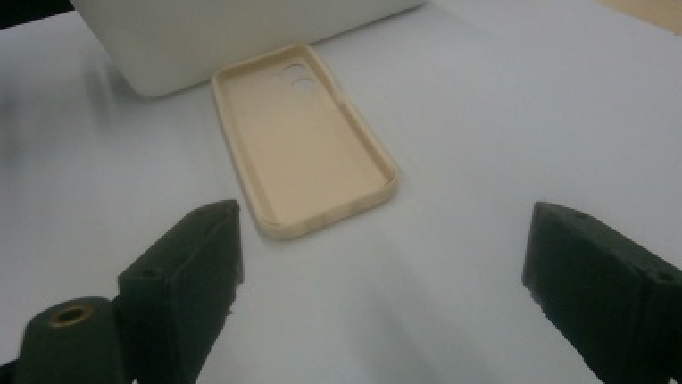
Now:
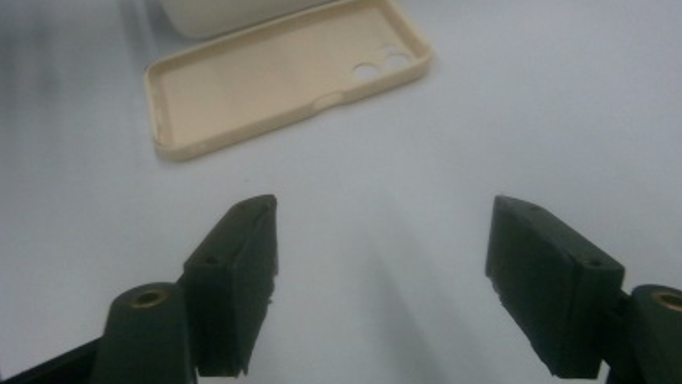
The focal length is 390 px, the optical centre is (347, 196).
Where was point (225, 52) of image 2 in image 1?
[181, 108]
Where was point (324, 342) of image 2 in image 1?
[273, 347]
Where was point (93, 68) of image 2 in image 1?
[58, 132]
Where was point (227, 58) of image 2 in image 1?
[182, 113]
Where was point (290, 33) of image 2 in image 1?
[238, 88]
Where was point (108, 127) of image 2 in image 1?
[70, 181]
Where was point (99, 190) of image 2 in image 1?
[60, 236]
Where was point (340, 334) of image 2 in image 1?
[287, 338]
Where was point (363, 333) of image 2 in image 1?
[309, 334]
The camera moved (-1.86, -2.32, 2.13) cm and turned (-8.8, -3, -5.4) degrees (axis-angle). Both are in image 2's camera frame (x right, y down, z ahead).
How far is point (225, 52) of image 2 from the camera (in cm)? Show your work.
Same point in image 1: (181, 108)
Lens distortion: small
With the camera's turn undone = (181, 108) rotated by (8.8, 3, 5.4) degrees = (209, 30)
Shift in y = 30 - 52 = -22 px
Pixels from centre = 30 - 196 = -166 px
Depth = (focal length · move down - pixels from centre · move ahead) / shift = (390 · (-2.32) - (-166) · 2.13) / (-22) = (-904.8 - (-353.58)) / (-22) = -551.22 / (-22) = 25.1 cm
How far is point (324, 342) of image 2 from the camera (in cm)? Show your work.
Same point in image 1: (273, 347)
Lens distortion: small
With the camera's turn undone = (273, 347) rotated by (8.8, 3, 5.4) degrees = (286, 274)
Shift in y = 274 - 342 = -68 px
Pixels from centre = 274 - 196 = 78 px
Depth = (focal length · move down - pixels from centre · move ahead) / shift = (390 · (-2.32) - 78 · 2.13) / (-68) = (-904.8 - 166.14) / (-68) = -1070.94 / (-68) = 15.7 cm
